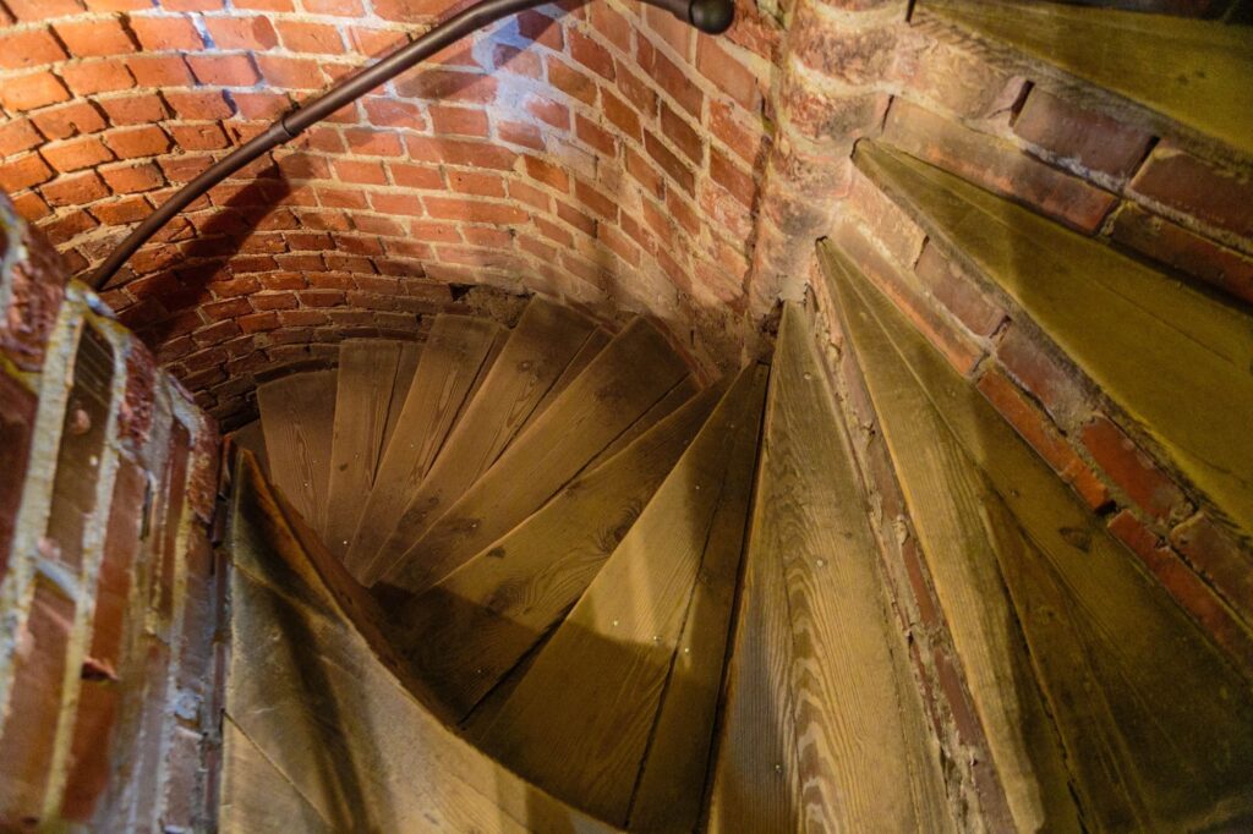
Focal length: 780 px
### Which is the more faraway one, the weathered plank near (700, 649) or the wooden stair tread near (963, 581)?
the weathered plank

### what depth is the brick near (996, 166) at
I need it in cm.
89.4 cm

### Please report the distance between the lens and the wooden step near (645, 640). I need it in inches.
41.3 in

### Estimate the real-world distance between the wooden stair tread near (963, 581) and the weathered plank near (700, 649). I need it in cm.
35.5 cm

